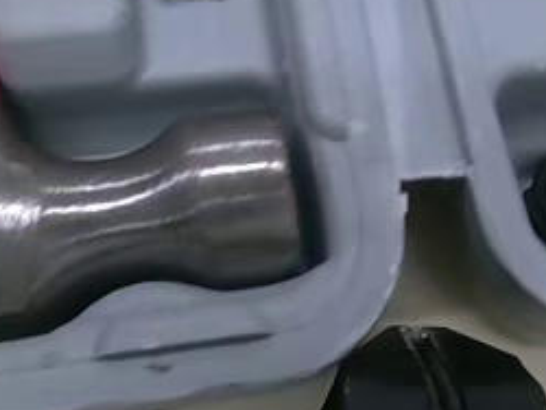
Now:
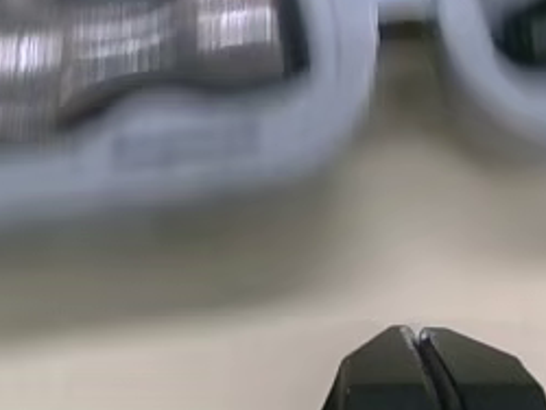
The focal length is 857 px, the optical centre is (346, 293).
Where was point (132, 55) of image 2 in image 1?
[121, 223]
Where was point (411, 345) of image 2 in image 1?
on the gripper
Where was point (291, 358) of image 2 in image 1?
out of view
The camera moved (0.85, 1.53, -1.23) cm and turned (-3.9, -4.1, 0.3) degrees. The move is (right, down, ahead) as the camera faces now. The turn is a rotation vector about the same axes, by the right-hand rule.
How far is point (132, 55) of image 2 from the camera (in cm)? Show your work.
In image 1: (121, 223)
Lens distortion: small
With the camera's turn undone = (121, 223) rotated by (3.9, 4.1, -0.3) degrees = (183, 166)
Parallax in y = 166 - 55 = 111 px
Pixels from centre = 166 - 293 = -127 px
Depth = (focal length × move down - pixels from centre × move ahead) / parallax = (857 × 1.53 - (-127) × (-1.23)) / 111 = (1311.21 - 156.21) / 111 = 1155 / 111 = 10.4 cm
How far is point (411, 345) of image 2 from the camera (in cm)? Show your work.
In image 1: it moves with the camera, so can't triangulate
Depth ≈ 9.6 cm
